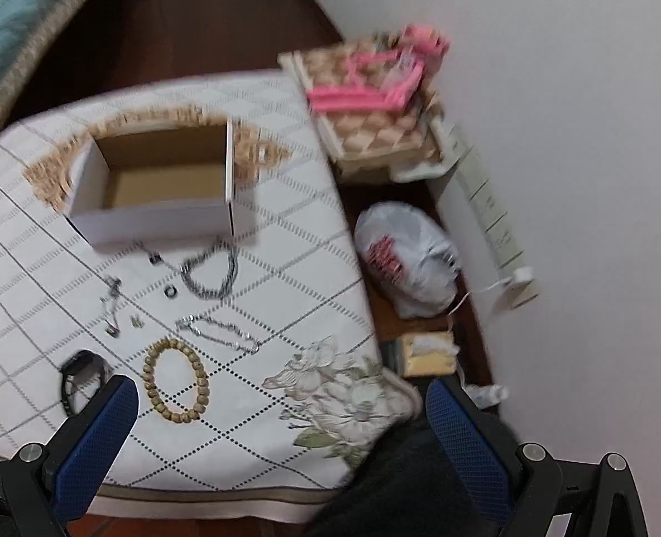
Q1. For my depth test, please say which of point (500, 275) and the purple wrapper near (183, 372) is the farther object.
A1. not visible

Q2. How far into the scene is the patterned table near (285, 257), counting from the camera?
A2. approximately 378 millimetres

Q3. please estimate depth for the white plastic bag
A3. approximately 719 millimetres

